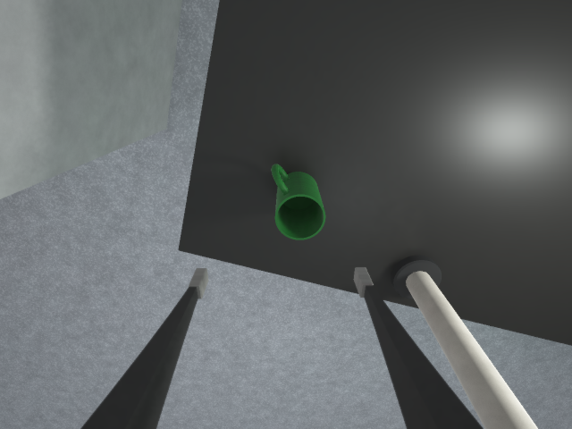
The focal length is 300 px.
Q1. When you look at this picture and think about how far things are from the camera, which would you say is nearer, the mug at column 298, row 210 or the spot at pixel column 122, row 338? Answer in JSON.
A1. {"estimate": "mug at column 298, row 210"}

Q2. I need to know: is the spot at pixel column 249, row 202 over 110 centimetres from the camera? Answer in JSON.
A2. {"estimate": false}

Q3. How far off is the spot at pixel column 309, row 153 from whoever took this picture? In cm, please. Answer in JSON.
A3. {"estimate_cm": 47.6}

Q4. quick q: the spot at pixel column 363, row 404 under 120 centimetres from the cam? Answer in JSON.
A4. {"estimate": false}

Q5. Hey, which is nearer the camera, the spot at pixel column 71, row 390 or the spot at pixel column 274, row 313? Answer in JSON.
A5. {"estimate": "spot at pixel column 274, row 313"}

